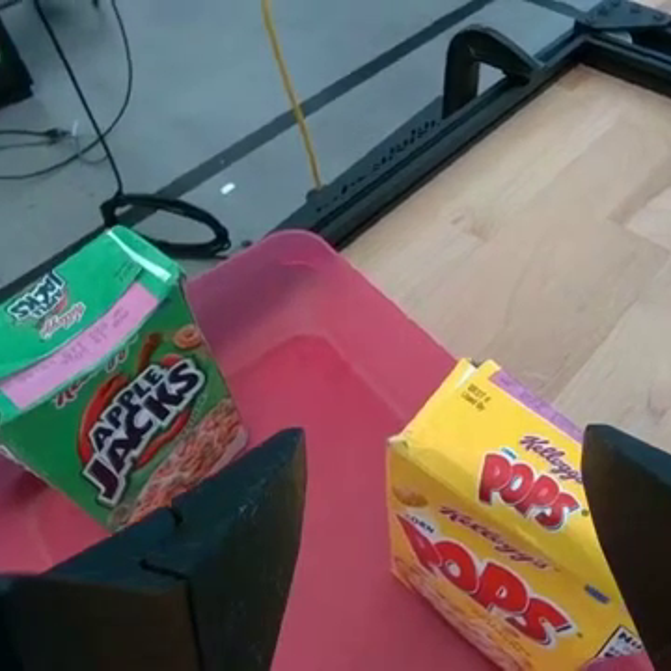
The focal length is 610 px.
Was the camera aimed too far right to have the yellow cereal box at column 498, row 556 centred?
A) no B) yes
A
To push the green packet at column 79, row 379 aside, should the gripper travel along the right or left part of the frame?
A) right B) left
B
